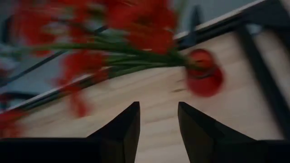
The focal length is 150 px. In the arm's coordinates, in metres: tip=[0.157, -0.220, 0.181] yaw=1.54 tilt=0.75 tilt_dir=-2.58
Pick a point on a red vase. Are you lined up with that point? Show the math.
Red vase: pixel (204, 76)
Going straight down, the gripper lands at: (198, 114)
Offset right in the picture ≈ 0.019 m
Offset up in the picture ≈ 0.060 m
Picture right, in the arm's axes = (cos(yaw), sin(yaw)) = (cos(1.54), sin(1.54)) = (0.031, 1.000)
Picture up, in the arm's axes = (-sin(yaw), cos(yaw)) = (-1.000, 0.031)
Move = offset right × picture right + offset up × picture up = 0.019 × (0.031, 1.000) + 0.060 × (-1.000, 0.031) = (-0.059, 0.021) m
New position = tip + move = (0.157, -0.220) + (-0.059, 0.021) = (0.098, -0.199) m
Distance to move = √((-0.059)² + 0.021²) = 0.063 m
Lined up (within 0.02 m)? 0.063 ≥ 0.02, so no
